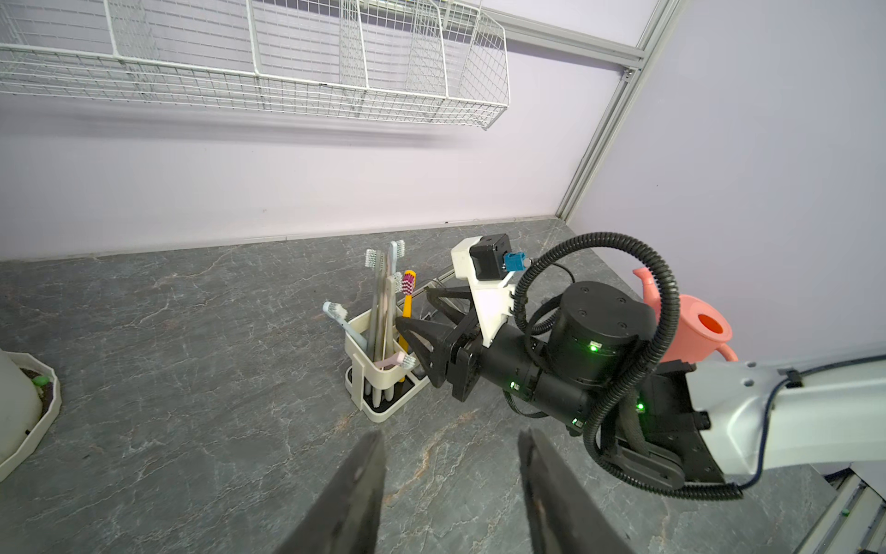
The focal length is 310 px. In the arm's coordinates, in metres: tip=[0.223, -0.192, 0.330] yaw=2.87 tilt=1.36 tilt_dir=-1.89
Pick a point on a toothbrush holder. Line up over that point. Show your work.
Toothbrush holder: pixel (365, 374)
Where the gripper would land: below the picture
Gap right in the picture ≈ -0.042 m
Gap up in the picture ≈ 0.163 m
Picture right, in the arm's axes = (cos(yaw), sin(yaw)) = (cos(2.87), sin(2.87)) = (-0.963, 0.268)
Picture up, in the arm's axes = (-sin(yaw), cos(yaw)) = (-0.268, -0.963)
Move = gap right × picture right + gap up × picture up = -0.042 × (-0.963, 0.268) + 0.163 × (-0.268, -0.963) = (-0.003, -0.168) m
Target = tip + move = (0.223, -0.192) + (-0.003, -0.168) = (0.220, -0.360) m
Length of the move = √((-0.003)² + (-0.168)²) = 0.168 m
Lined up to begin with (within 0.02 m)? 0.168 ≥ 0.02, so no
